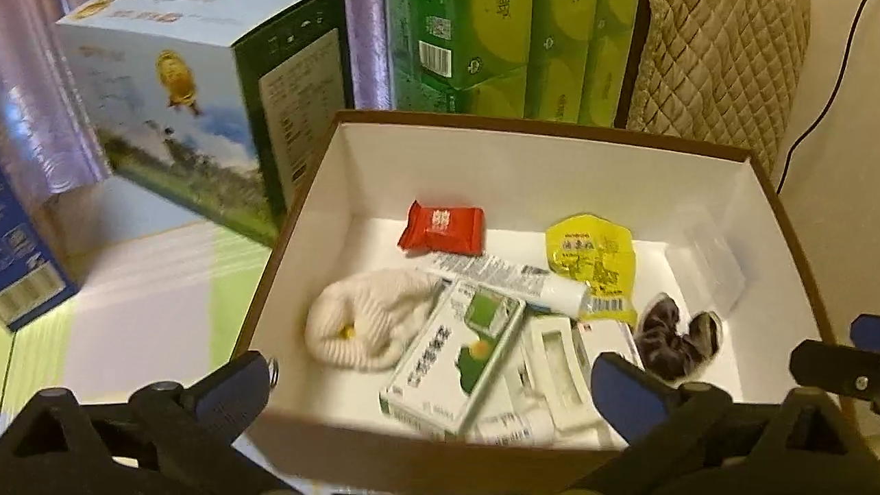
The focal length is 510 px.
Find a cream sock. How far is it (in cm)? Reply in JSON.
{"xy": [369, 319], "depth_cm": 33.3}
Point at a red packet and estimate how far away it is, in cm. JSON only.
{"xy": [443, 229], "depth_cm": 41.2}
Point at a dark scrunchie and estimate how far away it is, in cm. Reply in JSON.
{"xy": [676, 336], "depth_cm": 34.3}
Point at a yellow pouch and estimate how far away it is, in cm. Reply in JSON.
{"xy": [591, 254], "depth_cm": 40.0}
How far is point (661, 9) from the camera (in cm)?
50.3
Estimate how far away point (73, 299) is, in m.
0.389
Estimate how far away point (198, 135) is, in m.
0.369
